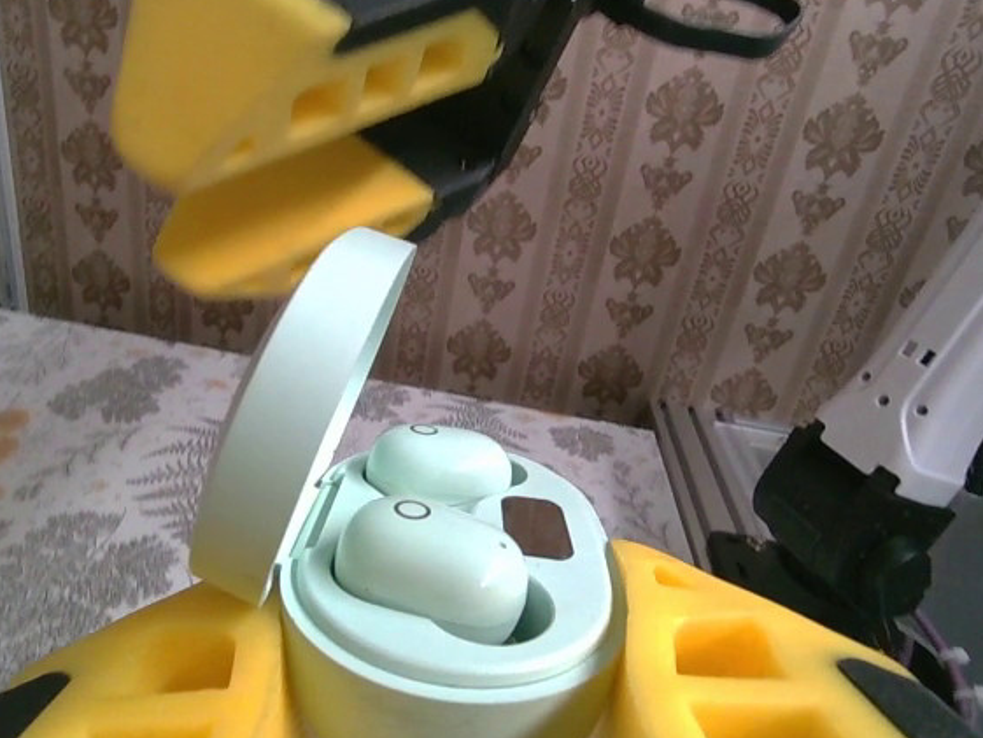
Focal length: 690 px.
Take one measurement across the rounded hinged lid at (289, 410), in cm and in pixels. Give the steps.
Physical size ~ 4.2 cm
Endpoints: (212, 583), (371, 232)
Apparent size = sqrt((371 - 212)**2 + (583 - 232)**2) = 385 px
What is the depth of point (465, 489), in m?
0.094
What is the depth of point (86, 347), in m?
0.658
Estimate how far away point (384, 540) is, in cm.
7.1
